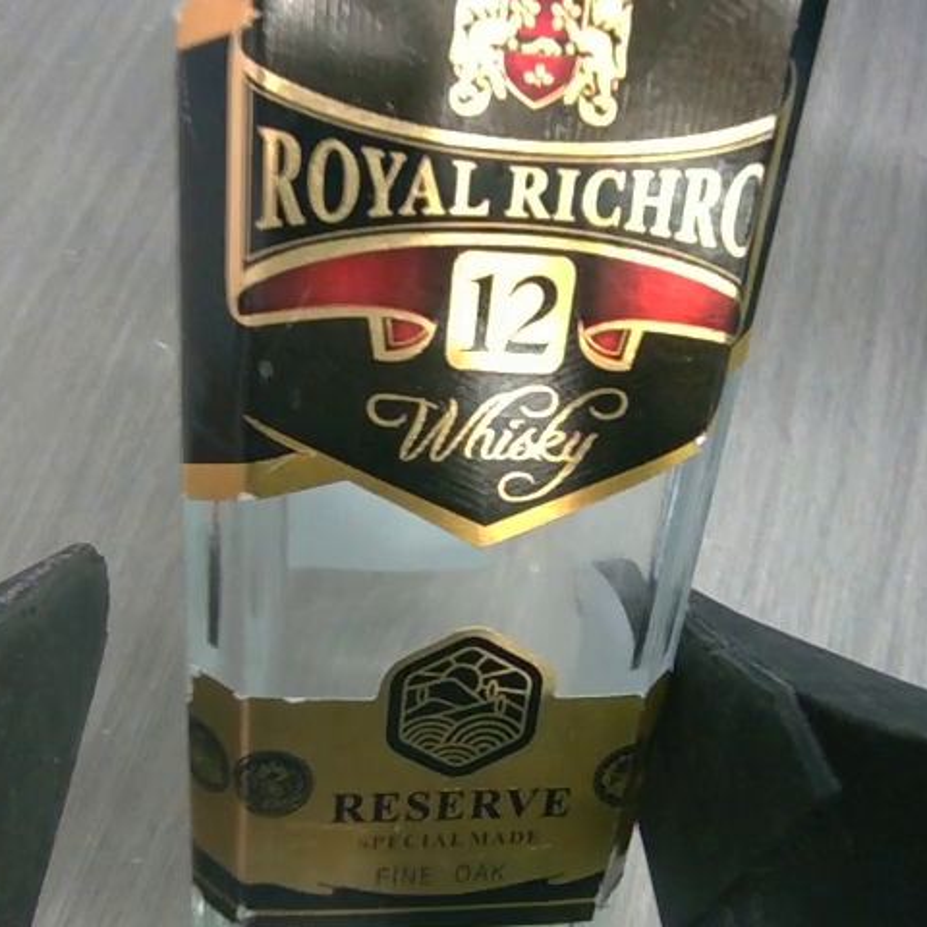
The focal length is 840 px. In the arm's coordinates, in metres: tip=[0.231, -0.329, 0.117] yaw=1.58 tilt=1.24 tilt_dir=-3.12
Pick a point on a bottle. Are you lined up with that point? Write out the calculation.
Bottle: at (485, 168)
Spot straight below the gripper: (348, 568)
Offset right in the image ≈ 0.015 m
Offset up in the image ≈ 0.014 m
Image right, in the arm's axes = (cos(yaw), sin(yaw)) = (cos(1.58), sin(1.58)) = (-0.009, 1.000)
Image up, in the arm's axes = (-sin(yaw), cos(yaw)) = (-1.000, -0.009)
Move = offset right × image right + offset up × image up = 0.015 × (-0.009, 1.000) + 0.014 × (-1.000, -0.009) = (-0.014, 0.015) m
Target = tip + move = (0.231, -0.329) + (-0.014, 0.015) = (0.217, -0.314) m
Distance to move = √((-0.014)² + 0.015²) = 0.021 m
Lined up (within 0.02 m)? 0.021 ≥ 0.02, so no
